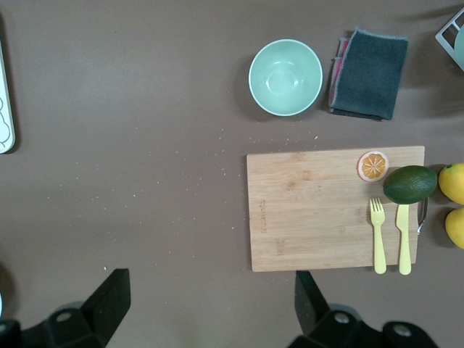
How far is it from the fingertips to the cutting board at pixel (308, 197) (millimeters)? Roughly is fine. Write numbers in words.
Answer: three hundred ninety-nine millimetres
